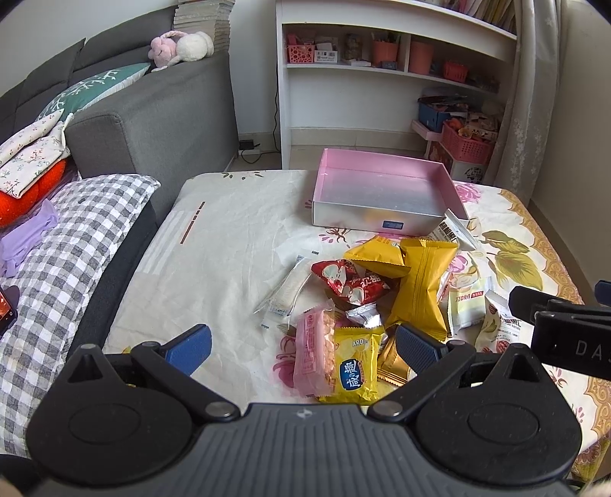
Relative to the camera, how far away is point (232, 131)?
112.5 centimetres

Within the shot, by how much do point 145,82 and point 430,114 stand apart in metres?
1.142

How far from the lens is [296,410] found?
0.060m

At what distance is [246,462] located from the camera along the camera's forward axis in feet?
0.143

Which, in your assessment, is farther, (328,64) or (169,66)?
(328,64)

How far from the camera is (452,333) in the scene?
0.993 feet

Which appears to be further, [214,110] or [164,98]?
[214,110]

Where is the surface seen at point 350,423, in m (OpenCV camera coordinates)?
(0.011, 0.037, 0.056)

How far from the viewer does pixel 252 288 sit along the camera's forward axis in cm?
36.6

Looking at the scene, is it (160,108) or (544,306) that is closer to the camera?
(544,306)

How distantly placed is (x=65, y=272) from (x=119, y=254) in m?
0.135

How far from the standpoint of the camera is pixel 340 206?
412mm

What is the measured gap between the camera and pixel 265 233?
1.434 ft

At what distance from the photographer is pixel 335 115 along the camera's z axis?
4.121 feet

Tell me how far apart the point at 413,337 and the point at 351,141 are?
139.3cm

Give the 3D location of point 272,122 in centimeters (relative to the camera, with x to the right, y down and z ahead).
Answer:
(-14.5, -65.6, 123.9)

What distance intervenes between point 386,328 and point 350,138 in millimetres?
1247

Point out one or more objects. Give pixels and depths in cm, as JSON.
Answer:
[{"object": "grey sofa", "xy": [160, 111], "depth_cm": 53.5}, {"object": "pink wafer packet", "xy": [314, 353], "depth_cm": 27.4}, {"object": "empty pink-lined box", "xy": [382, 191], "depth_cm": 51.2}, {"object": "red packet", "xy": [349, 281], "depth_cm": 34.3}, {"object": "yellow biscuit packet", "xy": [357, 367], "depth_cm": 26.6}, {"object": "checked pillow", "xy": [65, 237], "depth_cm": 32.6}]
